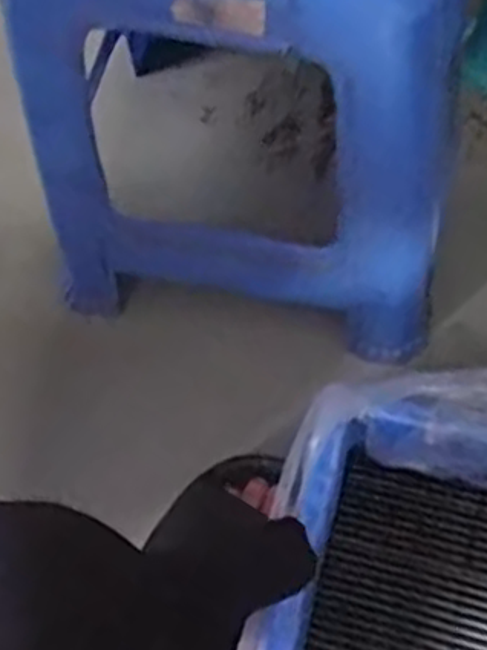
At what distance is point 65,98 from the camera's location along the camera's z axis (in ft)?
2.046

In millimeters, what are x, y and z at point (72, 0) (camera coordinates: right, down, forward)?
(-104, -198, 548)

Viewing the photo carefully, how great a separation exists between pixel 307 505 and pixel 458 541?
0.158 meters

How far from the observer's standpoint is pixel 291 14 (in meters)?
0.513

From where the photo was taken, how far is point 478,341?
83.2cm

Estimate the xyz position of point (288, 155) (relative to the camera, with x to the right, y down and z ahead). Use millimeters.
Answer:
(47, -175, 930)

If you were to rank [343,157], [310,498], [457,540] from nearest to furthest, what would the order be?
[343,157], [310,498], [457,540]

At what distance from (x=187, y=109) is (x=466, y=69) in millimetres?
302

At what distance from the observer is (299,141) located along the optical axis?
0.938m

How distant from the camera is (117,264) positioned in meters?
0.766

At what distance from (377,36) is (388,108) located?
7.2cm

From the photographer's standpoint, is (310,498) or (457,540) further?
(457,540)

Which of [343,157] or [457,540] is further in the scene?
[457,540]

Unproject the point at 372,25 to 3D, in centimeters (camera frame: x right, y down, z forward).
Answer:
(7.4, -17.1, 50.6)

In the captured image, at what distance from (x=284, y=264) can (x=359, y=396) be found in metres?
0.121

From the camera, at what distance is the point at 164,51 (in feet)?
3.270

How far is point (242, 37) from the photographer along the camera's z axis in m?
0.543

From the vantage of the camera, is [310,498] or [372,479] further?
[372,479]

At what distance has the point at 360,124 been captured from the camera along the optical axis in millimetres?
590

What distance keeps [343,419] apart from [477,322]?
0.637ft

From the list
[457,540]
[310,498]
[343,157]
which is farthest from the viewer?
[457,540]

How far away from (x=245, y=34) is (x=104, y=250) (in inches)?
10.75

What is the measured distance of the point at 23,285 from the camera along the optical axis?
0.898 meters
